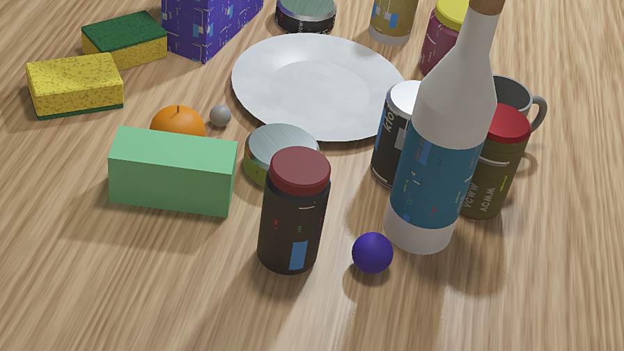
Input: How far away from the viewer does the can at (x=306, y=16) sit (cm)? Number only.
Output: 116
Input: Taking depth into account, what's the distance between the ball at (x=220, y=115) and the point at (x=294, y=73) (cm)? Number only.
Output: 15
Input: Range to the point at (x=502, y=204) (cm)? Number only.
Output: 95
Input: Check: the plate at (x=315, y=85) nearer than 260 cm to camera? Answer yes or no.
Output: Yes.
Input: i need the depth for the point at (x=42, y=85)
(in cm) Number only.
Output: 97
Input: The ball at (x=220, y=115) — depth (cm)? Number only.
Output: 100
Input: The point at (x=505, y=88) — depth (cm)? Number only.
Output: 102
